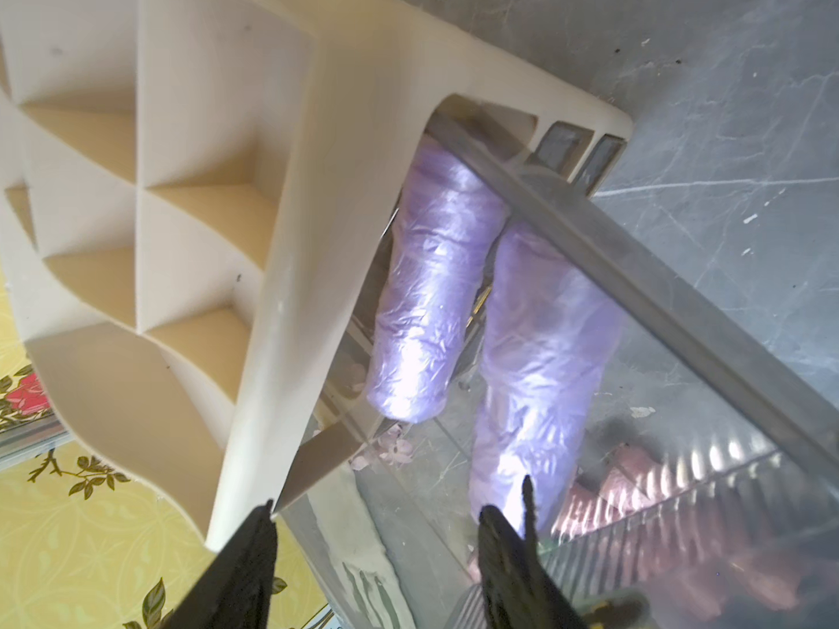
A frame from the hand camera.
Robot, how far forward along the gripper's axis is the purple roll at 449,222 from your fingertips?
6.1 cm
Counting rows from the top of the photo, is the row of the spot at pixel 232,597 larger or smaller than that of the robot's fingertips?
larger
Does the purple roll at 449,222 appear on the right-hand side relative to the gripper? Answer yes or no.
yes
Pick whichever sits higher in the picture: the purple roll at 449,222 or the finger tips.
the purple roll at 449,222
